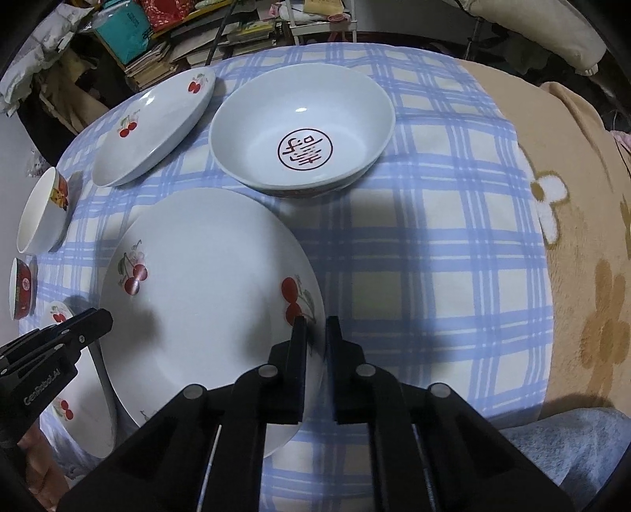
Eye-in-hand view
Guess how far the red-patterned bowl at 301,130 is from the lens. roughly 17.2 centimetres
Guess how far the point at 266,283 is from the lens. roughly 15.0 centimetres
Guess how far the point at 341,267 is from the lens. roughly 14.9 centimetres
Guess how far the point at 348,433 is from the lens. roughly 12.5 centimetres
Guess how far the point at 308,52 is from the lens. roughly 22.4 centimetres
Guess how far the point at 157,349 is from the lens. roughly 15.3 centimetres
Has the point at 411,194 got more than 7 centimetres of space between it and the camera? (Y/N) Y
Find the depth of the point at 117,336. roughly 14.5 centimetres
